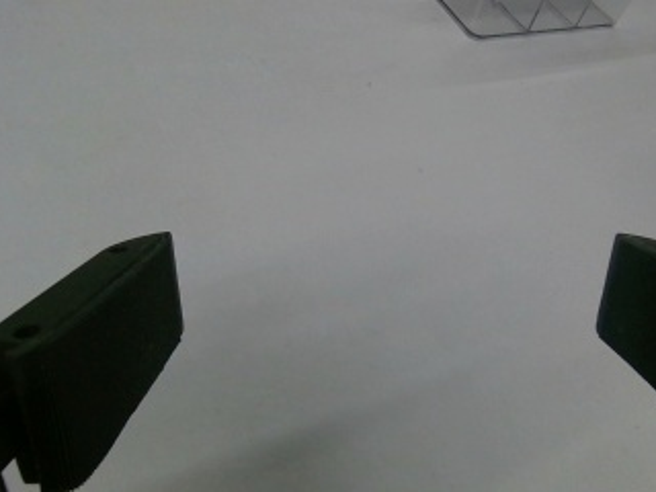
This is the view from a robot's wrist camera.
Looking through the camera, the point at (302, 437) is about 14 centimeters away.
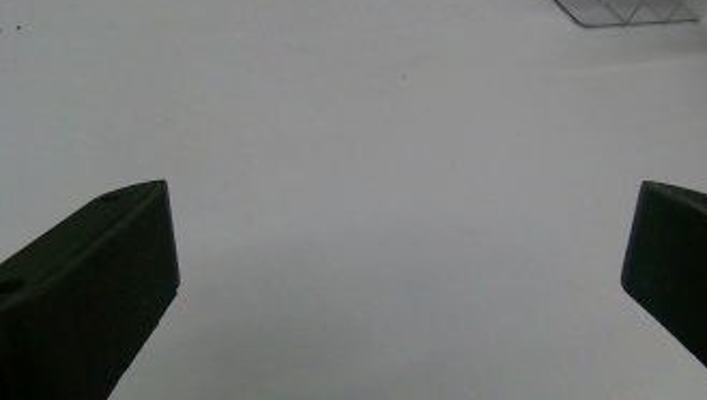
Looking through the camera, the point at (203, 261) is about 17 centimeters away.
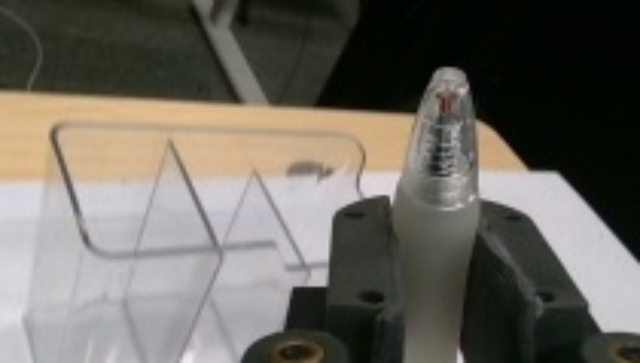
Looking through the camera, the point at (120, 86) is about 148 centimeters away.
